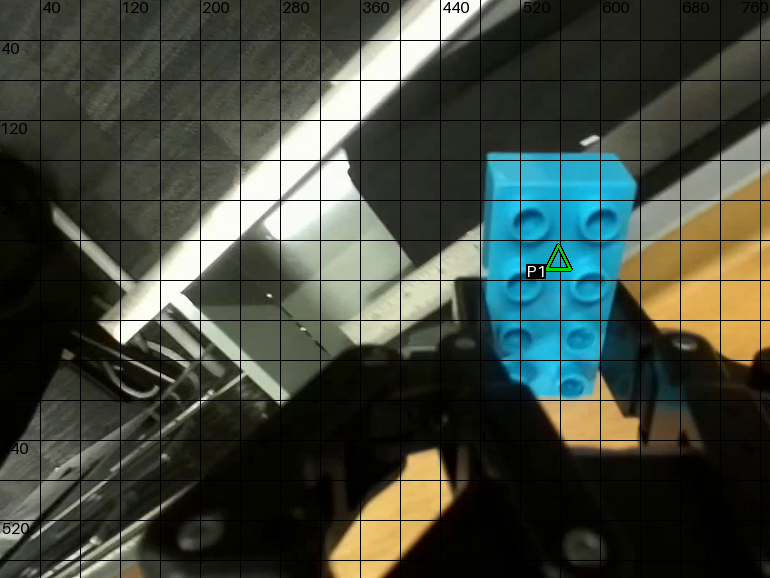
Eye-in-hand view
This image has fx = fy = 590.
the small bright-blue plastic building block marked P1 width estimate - 3cm
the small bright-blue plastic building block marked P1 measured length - 7cm
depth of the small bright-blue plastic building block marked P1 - 14cm
